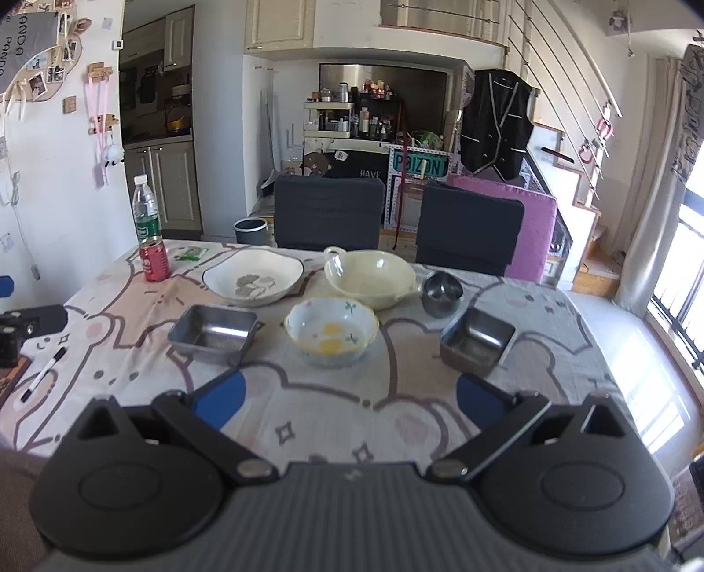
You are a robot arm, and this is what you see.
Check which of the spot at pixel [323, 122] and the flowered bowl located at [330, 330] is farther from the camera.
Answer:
Probably the spot at pixel [323, 122].
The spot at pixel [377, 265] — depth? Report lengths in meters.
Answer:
It's about 0.691m away.
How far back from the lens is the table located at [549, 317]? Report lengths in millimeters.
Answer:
Maybe 631mm.
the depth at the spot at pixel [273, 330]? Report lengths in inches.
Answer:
Estimated at 22.0in.
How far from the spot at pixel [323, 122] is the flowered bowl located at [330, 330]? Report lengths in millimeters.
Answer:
About 1964mm, straight-line.
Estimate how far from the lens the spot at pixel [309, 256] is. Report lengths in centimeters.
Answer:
Depth: 79.3cm.
